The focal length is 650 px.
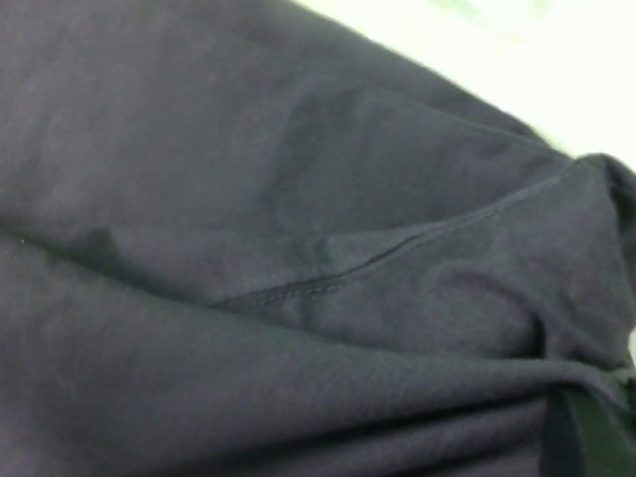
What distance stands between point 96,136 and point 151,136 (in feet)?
0.061

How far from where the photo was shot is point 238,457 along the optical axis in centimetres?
17.9

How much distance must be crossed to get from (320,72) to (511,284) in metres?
0.094

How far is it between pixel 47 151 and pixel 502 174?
145 mm

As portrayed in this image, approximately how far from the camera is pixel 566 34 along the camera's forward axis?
0.663 feet

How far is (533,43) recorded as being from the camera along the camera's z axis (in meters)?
0.203

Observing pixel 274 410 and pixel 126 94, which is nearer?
pixel 274 410

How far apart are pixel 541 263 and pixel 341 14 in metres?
0.105

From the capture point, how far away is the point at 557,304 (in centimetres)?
15.7

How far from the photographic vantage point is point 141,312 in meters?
0.195

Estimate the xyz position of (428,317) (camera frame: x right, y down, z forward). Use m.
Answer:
(0.030, 0.021, 0.173)

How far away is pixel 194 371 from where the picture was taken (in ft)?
0.610

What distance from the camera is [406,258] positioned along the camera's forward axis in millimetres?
184

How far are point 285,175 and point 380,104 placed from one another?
0.037 meters

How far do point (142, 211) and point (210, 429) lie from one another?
2.83 inches

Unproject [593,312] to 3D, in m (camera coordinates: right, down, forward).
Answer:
(0.068, 0.018, 0.156)

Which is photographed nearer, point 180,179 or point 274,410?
point 274,410

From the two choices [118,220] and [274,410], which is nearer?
[274,410]

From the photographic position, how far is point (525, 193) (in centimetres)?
17.9

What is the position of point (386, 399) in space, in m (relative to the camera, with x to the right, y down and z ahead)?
(0.017, 0.040, 0.161)

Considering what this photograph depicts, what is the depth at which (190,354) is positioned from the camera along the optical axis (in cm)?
18.8
